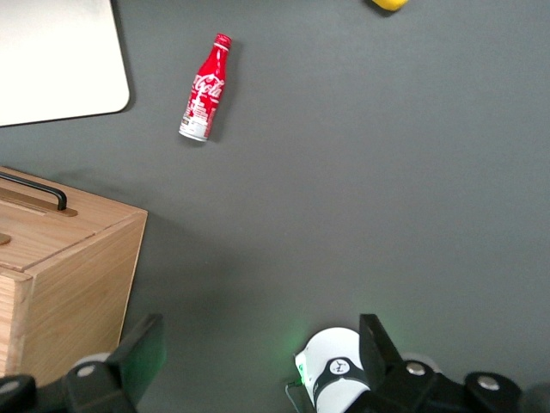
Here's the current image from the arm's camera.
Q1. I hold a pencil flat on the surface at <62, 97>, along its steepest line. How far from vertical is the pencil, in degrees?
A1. around 90 degrees

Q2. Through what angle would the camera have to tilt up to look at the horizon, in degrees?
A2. around 77 degrees

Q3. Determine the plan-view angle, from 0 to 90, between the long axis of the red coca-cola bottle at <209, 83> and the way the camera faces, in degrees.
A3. around 17 degrees

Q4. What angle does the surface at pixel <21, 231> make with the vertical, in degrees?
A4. around 2 degrees

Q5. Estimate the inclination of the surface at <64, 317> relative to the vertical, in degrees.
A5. around 3 degrees

